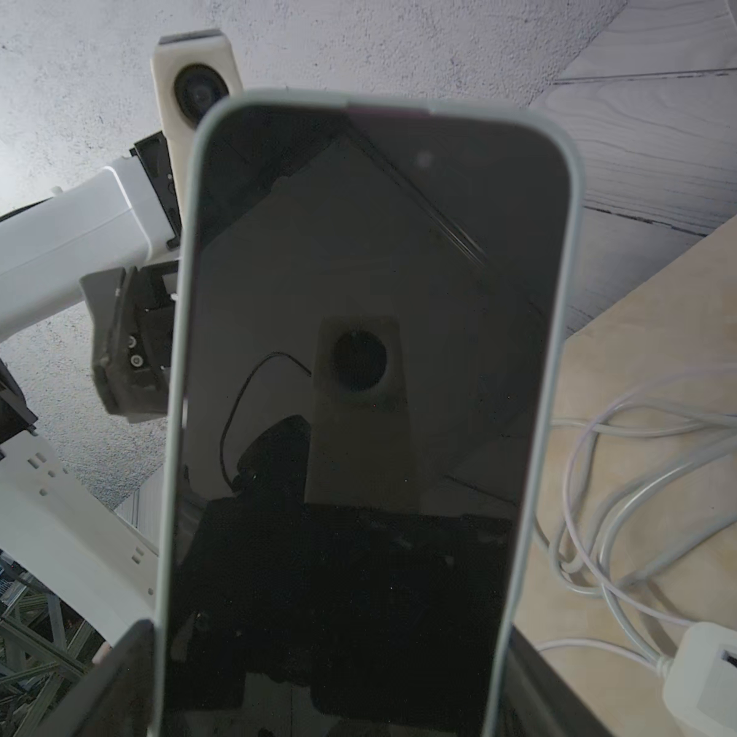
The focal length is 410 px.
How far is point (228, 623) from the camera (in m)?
0.08
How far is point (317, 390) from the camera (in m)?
0.07
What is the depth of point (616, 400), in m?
0.36
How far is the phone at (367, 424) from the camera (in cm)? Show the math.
Physical size ≈ 6.7 cm
Edge pixels: (169, 408), (545, 439)
Apparent size = sqrt((545 - 169)^2 + (439 - 408)^2) = 377 px
Depth = focal length * physical size / apparent size = 410 * 6.7 / 377 = 7.3 cm
